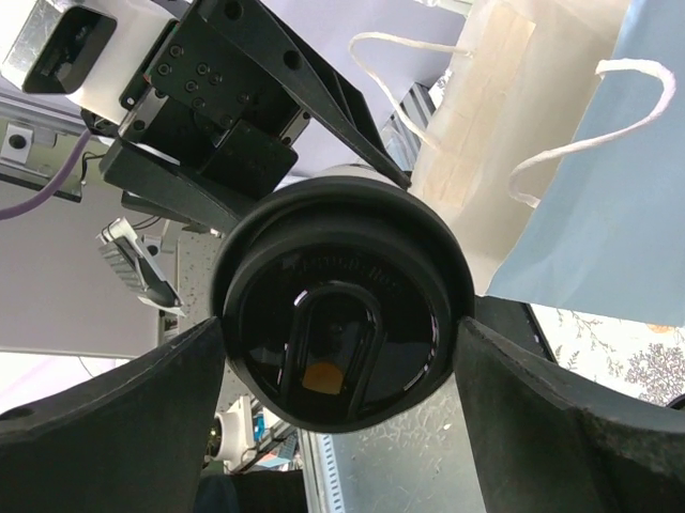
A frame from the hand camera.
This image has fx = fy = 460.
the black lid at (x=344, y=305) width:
7.7 centimetres
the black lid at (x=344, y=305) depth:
13.8 centimetres
